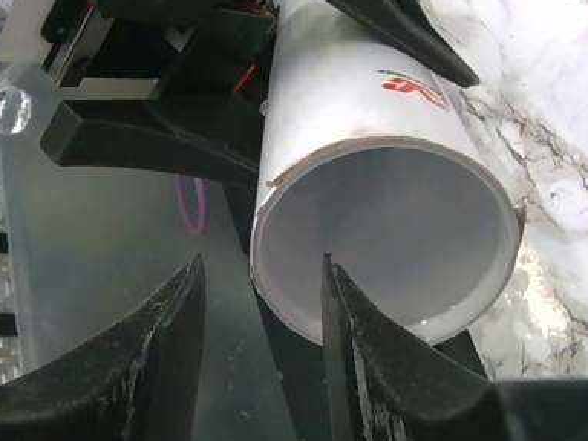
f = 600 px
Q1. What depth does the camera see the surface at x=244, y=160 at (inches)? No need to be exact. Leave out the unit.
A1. 9

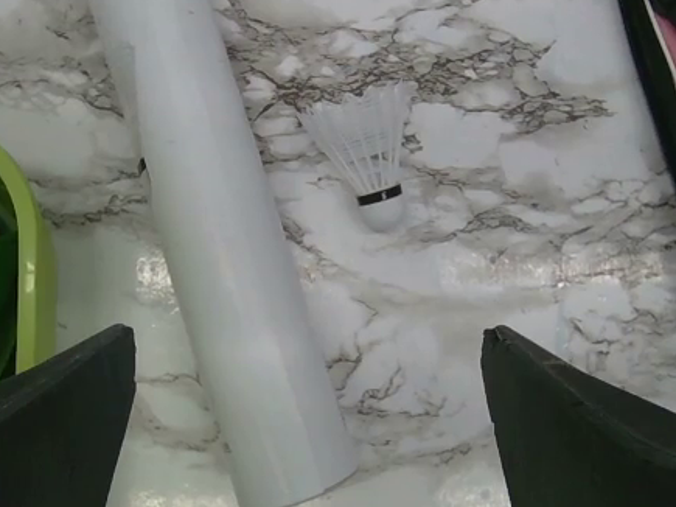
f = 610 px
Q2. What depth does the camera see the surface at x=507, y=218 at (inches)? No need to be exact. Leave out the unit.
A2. 15

